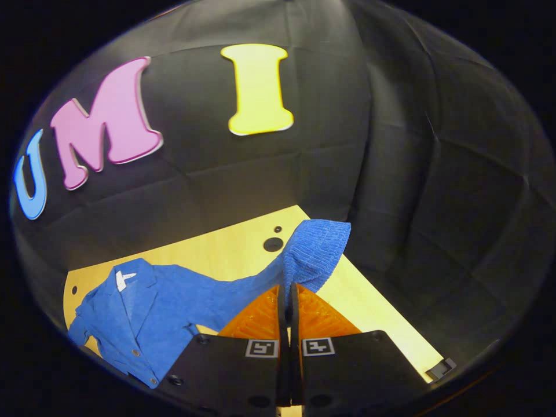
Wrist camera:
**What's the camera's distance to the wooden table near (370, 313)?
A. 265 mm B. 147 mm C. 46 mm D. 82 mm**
A

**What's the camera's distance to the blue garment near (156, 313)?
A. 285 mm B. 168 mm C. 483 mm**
A

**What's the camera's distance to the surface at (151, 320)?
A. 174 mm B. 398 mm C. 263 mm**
C

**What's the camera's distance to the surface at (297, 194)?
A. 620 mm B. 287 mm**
A

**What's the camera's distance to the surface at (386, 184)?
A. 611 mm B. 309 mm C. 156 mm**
A

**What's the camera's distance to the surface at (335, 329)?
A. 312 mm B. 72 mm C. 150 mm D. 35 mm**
B

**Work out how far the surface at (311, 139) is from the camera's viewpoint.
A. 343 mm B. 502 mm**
B

